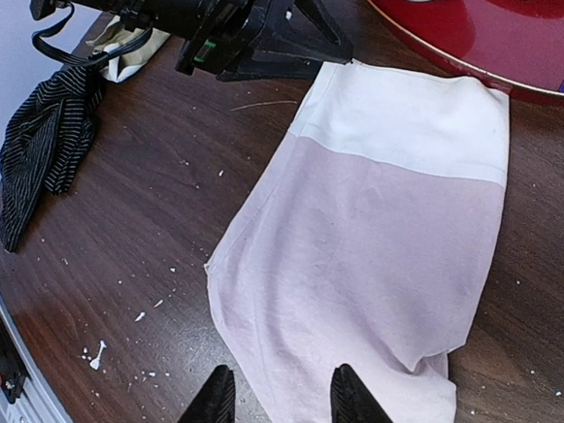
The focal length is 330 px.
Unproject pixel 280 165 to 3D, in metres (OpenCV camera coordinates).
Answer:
(-0.001, -0.031, 0.221)

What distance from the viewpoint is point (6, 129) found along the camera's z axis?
1.078ft

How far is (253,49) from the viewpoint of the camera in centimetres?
17.9

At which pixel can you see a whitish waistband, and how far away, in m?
[399,118], 0.205 m

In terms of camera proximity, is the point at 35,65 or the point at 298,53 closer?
the point at 298,53

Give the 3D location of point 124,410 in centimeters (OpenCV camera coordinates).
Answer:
(-13.1, 16.8, 22.1)

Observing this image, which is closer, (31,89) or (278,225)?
(278,225)

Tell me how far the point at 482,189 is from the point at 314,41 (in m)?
0.138

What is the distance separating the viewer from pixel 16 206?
0.304 meters

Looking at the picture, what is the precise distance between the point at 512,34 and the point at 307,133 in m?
0.187

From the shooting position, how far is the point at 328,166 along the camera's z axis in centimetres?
21.4

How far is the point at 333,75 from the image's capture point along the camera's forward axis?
0.227 m

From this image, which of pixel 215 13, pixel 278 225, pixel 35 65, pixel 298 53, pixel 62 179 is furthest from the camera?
pixel 35 65

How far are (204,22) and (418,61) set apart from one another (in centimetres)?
15.5

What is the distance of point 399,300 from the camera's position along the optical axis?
18.1 centimetres

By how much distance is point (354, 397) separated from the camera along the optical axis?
0.071 m

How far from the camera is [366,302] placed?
18.7cm

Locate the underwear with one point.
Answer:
(380, 244)

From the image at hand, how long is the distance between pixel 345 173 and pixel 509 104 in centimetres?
12.9
